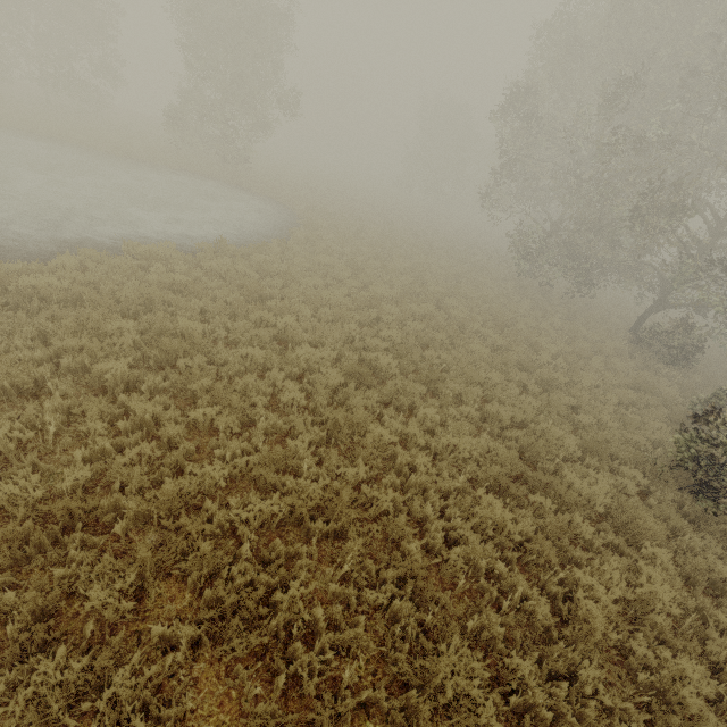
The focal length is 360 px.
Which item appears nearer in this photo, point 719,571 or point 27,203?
point 719,571

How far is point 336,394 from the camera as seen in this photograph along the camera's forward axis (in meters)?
8.31

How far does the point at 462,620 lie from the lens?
4.81 metres

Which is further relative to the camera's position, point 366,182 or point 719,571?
point 366,182

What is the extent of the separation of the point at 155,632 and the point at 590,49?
1150 inches

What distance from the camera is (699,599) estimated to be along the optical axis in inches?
239

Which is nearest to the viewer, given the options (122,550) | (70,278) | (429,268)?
(122,550)

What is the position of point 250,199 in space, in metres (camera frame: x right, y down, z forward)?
(-7.27, -10.56, 23.38)

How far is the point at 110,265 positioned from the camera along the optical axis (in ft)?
32.2

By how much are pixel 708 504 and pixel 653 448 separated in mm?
3073

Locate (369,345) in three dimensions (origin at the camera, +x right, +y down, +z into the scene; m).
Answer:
(0.17, -0.48, 9.91)

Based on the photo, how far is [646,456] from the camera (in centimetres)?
888

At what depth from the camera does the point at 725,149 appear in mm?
15797

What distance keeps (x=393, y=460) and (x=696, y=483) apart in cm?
756

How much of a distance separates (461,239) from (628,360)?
64.0ft

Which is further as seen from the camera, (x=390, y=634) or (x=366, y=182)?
(x=366, y=182)

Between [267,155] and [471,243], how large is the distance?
30531mm

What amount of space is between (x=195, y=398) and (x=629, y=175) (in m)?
22.8

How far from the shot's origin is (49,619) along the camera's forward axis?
3709mm

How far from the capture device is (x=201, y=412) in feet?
19.8

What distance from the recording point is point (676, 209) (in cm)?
1471

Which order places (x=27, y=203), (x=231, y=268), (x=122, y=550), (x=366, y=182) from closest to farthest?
(x=122, y=550) < (x=231, y=268) < (x=27, y=203) < (x=366, y=182)

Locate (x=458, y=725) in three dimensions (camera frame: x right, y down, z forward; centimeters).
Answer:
(102, 387, 389)
